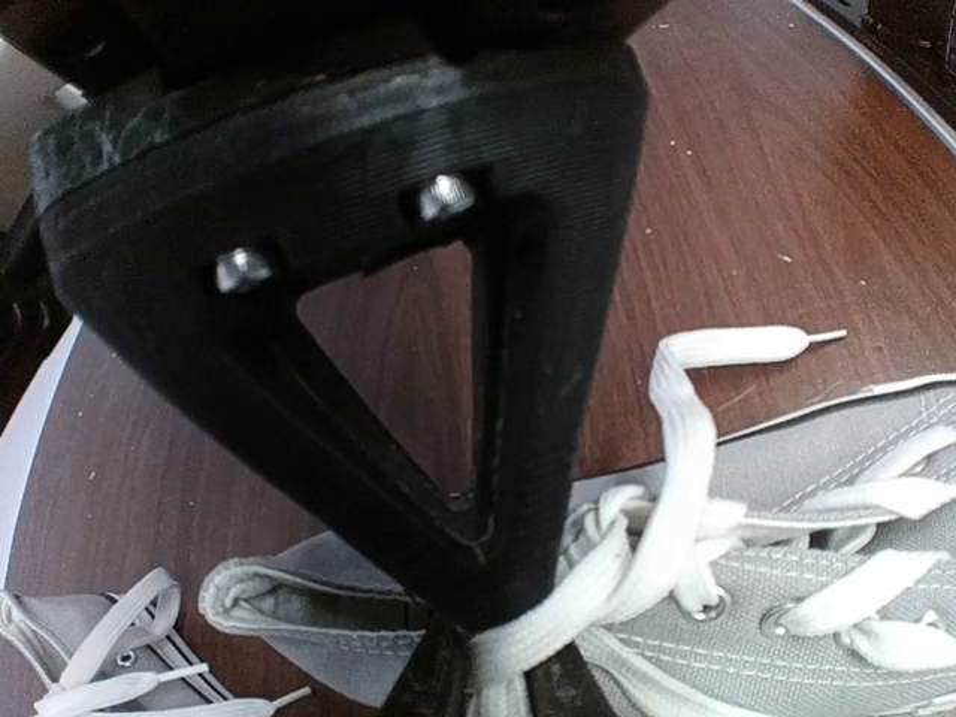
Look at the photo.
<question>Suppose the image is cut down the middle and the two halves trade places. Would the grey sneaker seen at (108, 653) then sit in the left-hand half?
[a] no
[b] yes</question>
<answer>a</answer>
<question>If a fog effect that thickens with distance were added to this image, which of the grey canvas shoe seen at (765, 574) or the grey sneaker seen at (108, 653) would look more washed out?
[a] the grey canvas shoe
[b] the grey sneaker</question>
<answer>b</answer>
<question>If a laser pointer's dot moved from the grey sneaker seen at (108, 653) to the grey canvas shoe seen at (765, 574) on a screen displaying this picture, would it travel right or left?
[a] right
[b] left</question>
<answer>a</answer>
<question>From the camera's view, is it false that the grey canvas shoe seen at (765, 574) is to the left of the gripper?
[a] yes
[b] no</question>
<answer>a</answer>
